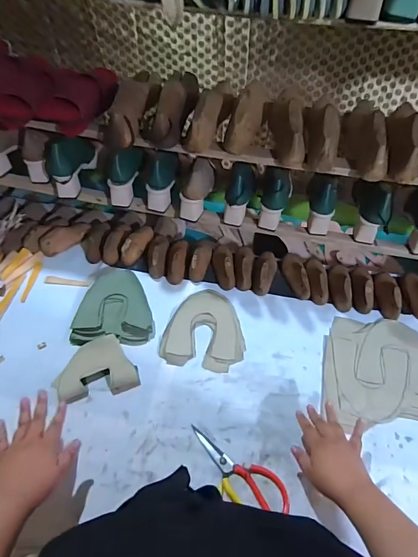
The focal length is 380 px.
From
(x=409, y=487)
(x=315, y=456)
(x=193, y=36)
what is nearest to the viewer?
(x=315, y=456)

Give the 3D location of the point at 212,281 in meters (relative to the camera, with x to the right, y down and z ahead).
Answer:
(0.010, 0.008, 0.971)

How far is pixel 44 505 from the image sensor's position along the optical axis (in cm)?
63.5

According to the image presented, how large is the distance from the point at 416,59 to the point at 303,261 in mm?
537

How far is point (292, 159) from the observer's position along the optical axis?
2.359 ft

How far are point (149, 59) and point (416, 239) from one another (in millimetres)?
820

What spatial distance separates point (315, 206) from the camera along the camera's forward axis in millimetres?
868

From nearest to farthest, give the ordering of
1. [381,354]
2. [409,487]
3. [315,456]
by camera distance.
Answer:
[315,456] < [409,487] < [381,354]

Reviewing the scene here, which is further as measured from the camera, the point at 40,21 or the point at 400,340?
the point at 40,21

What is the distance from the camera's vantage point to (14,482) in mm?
530

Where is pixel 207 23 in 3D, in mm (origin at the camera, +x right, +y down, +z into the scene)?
(-3, -620, 918)

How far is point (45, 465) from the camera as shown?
0.567 meters

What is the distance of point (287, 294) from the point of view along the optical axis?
937 millimetres

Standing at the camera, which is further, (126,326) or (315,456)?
(126,326)

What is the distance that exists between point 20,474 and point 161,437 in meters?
0.245

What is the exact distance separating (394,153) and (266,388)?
0.523 m

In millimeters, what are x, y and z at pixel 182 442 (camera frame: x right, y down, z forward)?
(-48, 304, 704)

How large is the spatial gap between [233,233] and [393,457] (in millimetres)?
774

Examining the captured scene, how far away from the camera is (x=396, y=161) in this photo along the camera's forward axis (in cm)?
70.1

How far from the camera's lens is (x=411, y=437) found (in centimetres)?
70.9

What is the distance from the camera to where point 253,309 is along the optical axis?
2.918ft

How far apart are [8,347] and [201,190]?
1.804 ft

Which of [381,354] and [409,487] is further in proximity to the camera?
[381,354]
